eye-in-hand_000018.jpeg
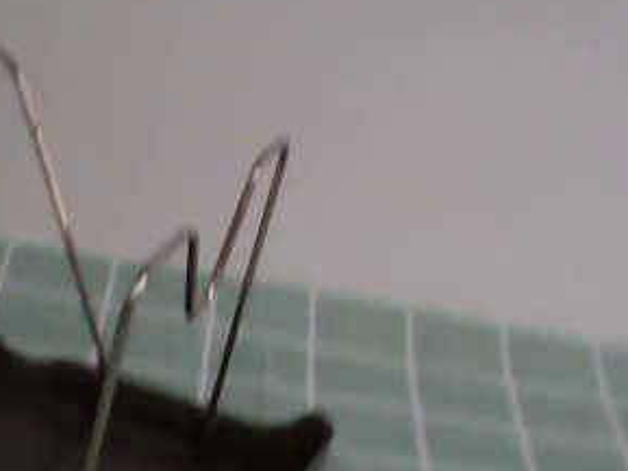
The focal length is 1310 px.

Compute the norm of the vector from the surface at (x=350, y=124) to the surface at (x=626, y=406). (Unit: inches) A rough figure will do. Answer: 7
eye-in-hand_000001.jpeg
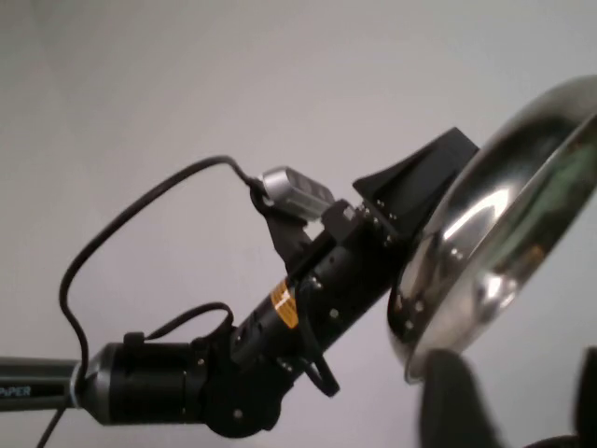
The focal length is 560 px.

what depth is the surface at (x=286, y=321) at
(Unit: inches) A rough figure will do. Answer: 14
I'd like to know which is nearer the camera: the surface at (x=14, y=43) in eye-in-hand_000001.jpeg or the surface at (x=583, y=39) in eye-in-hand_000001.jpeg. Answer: surface at (x=583, y=39) in eye-in-hand_000001.jpeg
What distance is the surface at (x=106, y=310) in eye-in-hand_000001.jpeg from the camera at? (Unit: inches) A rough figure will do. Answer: 40
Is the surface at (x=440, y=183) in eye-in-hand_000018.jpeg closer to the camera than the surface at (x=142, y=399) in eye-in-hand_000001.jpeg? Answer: no
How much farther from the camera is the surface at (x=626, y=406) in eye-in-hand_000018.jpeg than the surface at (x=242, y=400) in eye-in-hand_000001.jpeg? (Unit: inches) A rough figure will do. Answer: 10
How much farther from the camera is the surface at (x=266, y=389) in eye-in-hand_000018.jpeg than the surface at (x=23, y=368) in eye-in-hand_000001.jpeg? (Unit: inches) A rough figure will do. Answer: 7
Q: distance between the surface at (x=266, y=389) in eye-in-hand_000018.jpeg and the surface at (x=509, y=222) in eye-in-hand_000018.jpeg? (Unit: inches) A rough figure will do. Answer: 6
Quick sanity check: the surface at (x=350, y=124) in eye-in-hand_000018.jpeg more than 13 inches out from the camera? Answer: yes
